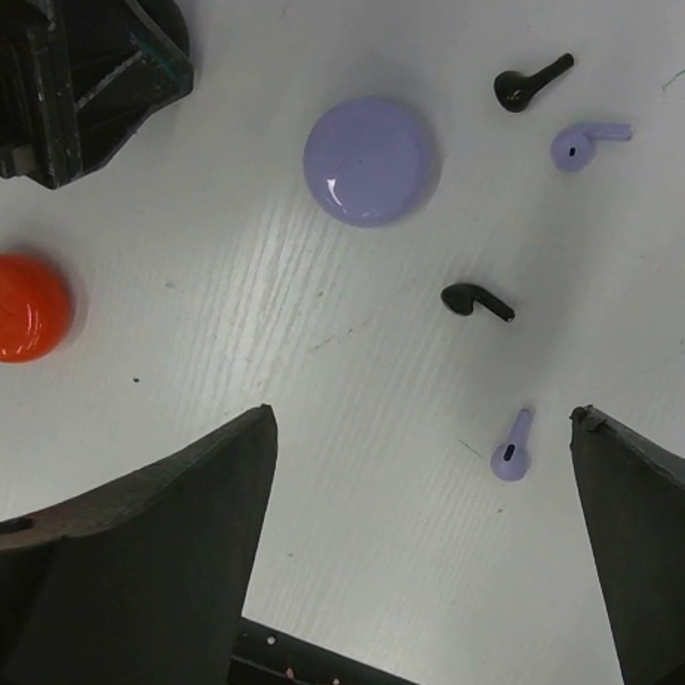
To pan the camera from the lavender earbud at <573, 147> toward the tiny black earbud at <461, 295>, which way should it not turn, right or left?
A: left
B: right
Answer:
B
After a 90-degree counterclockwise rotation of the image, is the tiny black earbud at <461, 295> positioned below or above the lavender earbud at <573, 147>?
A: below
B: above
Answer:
A
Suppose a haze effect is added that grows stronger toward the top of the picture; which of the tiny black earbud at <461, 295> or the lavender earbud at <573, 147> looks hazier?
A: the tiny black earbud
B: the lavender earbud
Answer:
B
